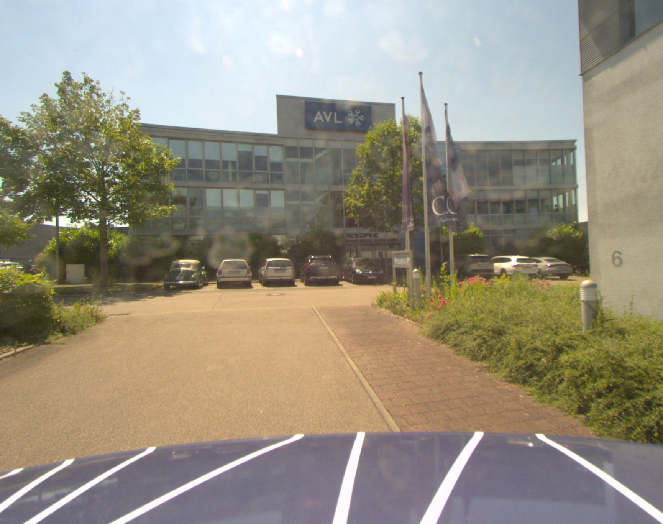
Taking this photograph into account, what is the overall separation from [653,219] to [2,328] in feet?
44.1

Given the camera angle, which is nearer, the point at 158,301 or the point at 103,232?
the point at 158,301

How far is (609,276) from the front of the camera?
8008mm

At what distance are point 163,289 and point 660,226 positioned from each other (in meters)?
19.8

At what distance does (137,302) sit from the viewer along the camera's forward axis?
46.2 ft

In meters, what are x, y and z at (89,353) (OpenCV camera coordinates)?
(-4.37, 1.67, 6.82)

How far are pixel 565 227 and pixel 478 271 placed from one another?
12.5 metres

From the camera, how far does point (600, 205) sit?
8.13 m

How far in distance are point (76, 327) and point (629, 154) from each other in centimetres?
1291

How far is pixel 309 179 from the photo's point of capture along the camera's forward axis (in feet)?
101

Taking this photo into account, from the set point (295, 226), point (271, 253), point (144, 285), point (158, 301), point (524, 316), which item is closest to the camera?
point (524, 316)

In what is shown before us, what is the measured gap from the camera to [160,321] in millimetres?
9630

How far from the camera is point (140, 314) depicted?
11.2 m

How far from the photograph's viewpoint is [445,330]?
19.3 feet

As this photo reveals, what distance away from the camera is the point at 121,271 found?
881 inches

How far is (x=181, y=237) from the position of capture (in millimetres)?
27941

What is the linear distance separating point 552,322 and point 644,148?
5.61 m

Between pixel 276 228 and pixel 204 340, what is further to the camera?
pixel 276 228

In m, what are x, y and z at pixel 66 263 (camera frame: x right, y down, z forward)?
(-14.90, 0.07, 21.22)

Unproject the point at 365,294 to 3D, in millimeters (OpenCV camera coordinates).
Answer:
(1569, 1452, 15609)

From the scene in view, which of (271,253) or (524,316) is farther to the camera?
(271,253)

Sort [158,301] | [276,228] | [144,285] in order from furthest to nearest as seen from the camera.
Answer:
1. [276,228]
2. [144,285]
3. [158,301]

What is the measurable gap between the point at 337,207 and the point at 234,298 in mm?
20811
